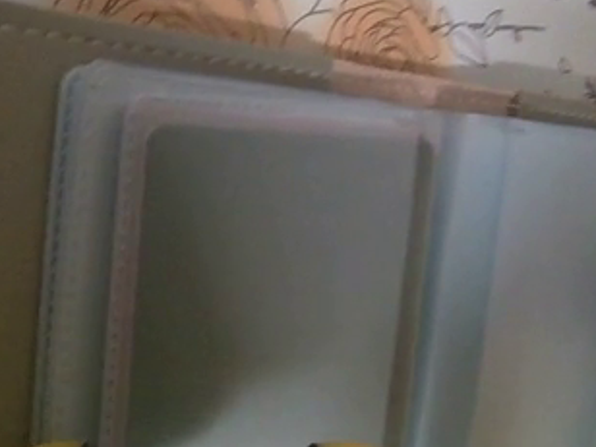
In terms of distance to the camera, which is greater: the grey card-shaped panel at (281, 277) or the spot at pixel (529, 362)?

spot at pixel (529, 362)

what is distance of the spot at pixel (74, 438) to the camera
(in m) Round it. Just the number.

0.10

Not the pixel distance, the real one: how far is the spot at pixel (74, 438) from the spot at pixel (209, 291)? (in m) Round it. Just the number.

0.03

Please report the distance between the lens and the spot at pixel (167, 256). (in m) Round it. Just the number.

0.10

So how far away from us is the spot at pixel (262, 273) in this picture? (in m) Round it. Just the number.

0.11

Distance of the spot at pixel (219, 382) from the lens? (in m) Round it. Just the number.

0.11

Tell me the distance from the camera to the spot at pixel (209, 291). (in m) Round it. Just the number.

0.10

